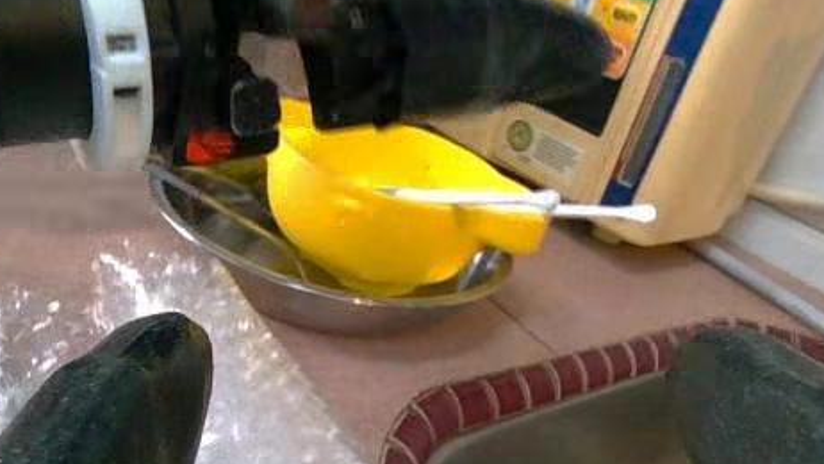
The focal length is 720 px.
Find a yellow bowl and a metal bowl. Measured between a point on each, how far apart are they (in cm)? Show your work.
Yellow bowl: at (386, 247), depth: about 28.1 cm
Metal bowl: at (220, 211), depth: about 30.4 cm
Difference in the image plane: about 7.2 cm
Depth difference = 30.4 - 28.1 = 2.3 cm
Straight-line distance = sqrt(difference in the image plane^2 + depth difference^2) = sqrt(7.2^2 + 2.3^2) = 7.6 cm
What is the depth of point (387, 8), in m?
0.150
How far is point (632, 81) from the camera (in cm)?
37.8
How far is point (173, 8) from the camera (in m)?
0.141
